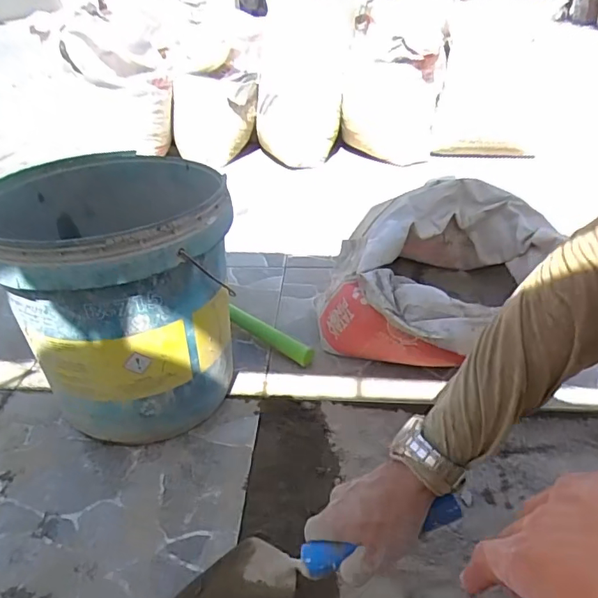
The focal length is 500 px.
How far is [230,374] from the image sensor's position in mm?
754

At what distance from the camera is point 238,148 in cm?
164.7

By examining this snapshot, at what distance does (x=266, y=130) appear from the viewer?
1.56 m

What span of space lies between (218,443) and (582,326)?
488 millimetres

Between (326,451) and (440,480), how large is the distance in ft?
0.97

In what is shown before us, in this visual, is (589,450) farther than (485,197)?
No

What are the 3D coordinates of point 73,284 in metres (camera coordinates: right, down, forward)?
(-0.236, -0.015, 0.512)

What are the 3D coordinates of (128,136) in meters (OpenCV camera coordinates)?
(-0.542, -0.514, 1.579)

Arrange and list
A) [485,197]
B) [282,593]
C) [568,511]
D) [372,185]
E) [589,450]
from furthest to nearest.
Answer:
[372,185]
[485,197]
[589,450]
[282,593]
[568,511]

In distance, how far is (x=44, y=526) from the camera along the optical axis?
0.59 metres

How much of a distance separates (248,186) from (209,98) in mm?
291

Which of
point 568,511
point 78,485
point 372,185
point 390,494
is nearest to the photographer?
point 568,511

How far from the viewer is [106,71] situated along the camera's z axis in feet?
4.79

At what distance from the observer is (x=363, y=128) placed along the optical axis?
1.62 metres

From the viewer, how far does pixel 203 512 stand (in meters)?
0.60

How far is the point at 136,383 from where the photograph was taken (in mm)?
613

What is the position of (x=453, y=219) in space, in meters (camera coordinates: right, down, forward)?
(0.246, -0.127, 0.811)

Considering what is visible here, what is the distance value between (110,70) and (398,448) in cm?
144.1

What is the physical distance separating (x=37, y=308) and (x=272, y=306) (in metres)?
0.49

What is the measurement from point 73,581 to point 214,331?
1.085 feet

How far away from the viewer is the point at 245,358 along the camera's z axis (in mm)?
851

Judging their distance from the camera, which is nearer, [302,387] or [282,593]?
[282,593]

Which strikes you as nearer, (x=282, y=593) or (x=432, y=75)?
(x=282, y=593)
